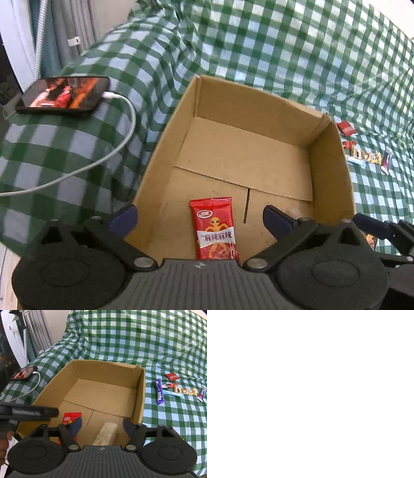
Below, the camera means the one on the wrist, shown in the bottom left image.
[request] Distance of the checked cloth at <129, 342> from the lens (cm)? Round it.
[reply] 49 centimetres
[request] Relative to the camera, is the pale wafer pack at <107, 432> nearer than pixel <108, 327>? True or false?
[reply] true
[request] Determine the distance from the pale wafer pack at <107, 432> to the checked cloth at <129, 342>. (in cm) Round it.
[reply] 51 centimetres
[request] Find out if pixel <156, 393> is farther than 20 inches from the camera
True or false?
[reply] false
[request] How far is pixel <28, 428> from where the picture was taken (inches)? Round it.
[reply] 8 inches
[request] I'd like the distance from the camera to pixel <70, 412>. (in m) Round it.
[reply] 0.31 metres
